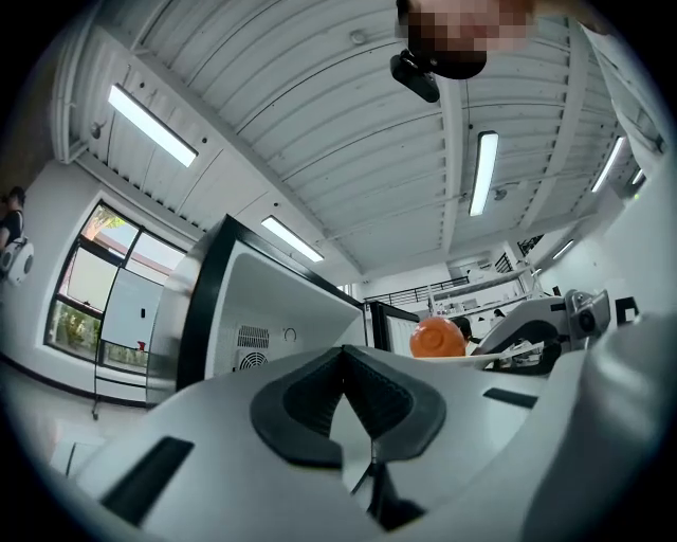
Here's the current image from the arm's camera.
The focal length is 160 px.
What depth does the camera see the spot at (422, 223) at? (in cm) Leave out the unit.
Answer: 247.0
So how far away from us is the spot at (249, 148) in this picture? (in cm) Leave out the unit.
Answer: 127.2
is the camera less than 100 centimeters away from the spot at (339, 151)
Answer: Nope.
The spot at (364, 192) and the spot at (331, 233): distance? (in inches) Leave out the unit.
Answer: 36.5
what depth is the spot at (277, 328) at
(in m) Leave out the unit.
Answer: 0.397
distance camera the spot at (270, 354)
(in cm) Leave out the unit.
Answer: 35.9
